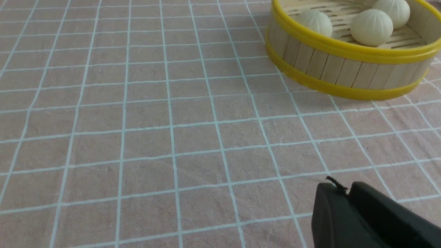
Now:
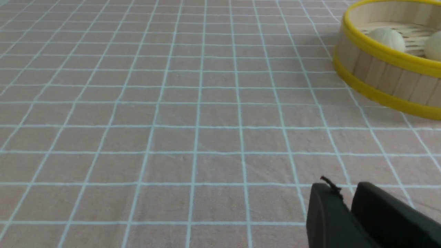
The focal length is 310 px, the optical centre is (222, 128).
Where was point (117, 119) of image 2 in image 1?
[31, 129]
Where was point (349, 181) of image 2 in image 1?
[278, 173]
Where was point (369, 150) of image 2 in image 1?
[299, 139]
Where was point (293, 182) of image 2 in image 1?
[225, 181]
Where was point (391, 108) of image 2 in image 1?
[320, 91]
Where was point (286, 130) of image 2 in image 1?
[219, 125]
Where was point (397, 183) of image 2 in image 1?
[323, 169]
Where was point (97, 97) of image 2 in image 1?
[6, 105]
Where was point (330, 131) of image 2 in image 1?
[262, 121]
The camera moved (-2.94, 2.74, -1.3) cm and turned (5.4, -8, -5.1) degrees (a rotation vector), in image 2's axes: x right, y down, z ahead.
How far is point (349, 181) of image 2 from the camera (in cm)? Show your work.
Match in image 1: (278, 173)
Lens distortion: small
With the camera's turn undone = (278, 173) rotated by (-5.4, 8, 5.1) degrees = (320, 213)
Shift in y = 213 − 181 = 32 px
Pixels from centre = 213 − 128 = 85 px
Depth = (focal length × move down − pixels from centre × move ahead) ÷ shift = (310 × 2.74 − 85 × (-1.3)) ÷ 32 = (849.4 − (-110.5)) ÷ 32 = 959.9 ÷ 32 = 30.0 cm
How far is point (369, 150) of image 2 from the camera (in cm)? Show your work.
Match in image 1: (299, 139)
Lens distortion: small
With the camera's turn undone = (299, 139) rotated by (-5.4, 8, 5.1) degrees = (345, 179)
Shift in y = 179 − 150 = 29 px
Pixels from centre = 179 − 128 = 51 px
Depth = (focal length × move down − pixels from centre × move ahead) ÷ shift = (310 × 2.74 − 51 × (-1.3)) ÷ 29 = (849.4 − (-66.3)) ÷ 29 = 915.7 ÷ 29 = 31.6 cm
